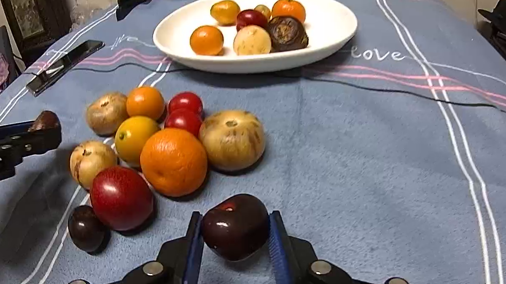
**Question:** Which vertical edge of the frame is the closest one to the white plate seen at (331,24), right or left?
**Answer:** right

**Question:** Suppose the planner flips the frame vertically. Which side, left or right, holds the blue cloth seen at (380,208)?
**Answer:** right

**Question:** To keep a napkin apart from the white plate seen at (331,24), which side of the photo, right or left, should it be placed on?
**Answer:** left

